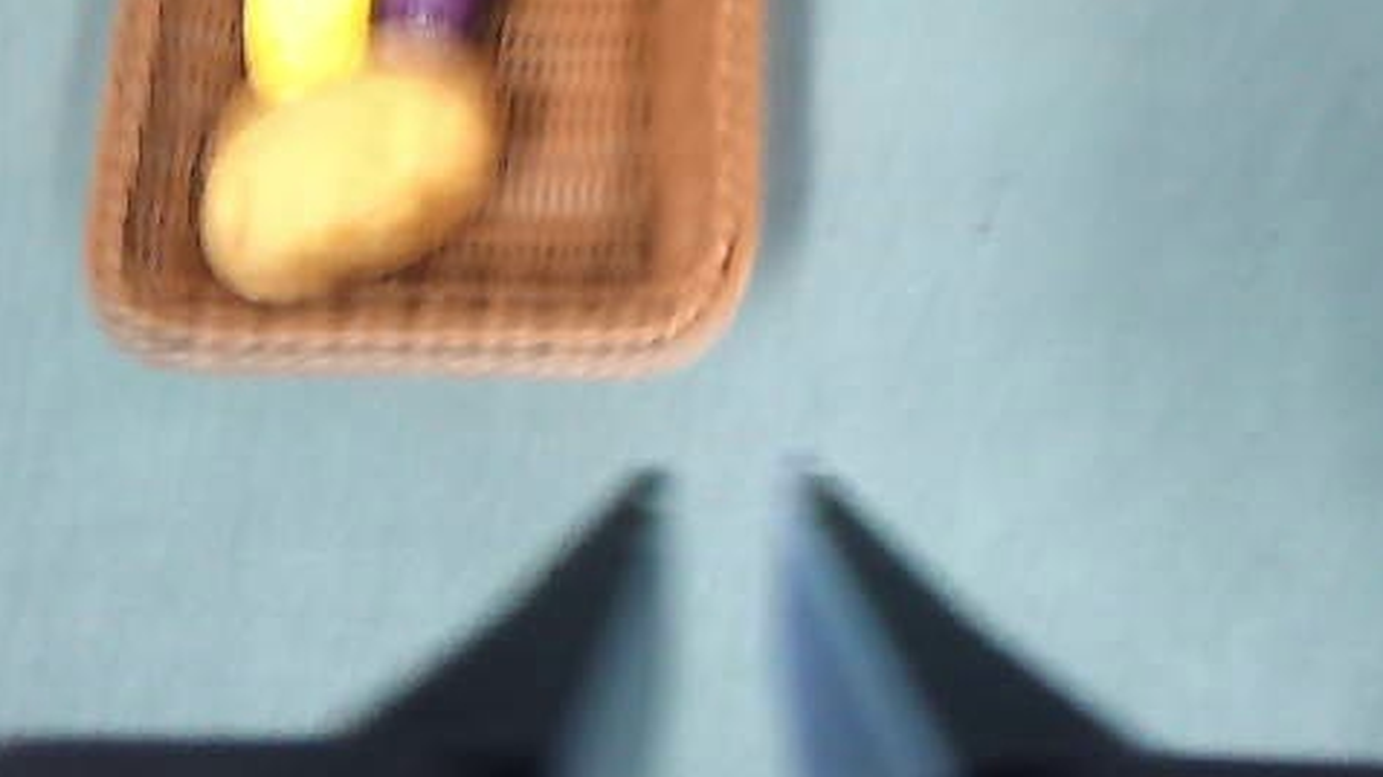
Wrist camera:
### Where in the image can you see a potato?
(349, 187)

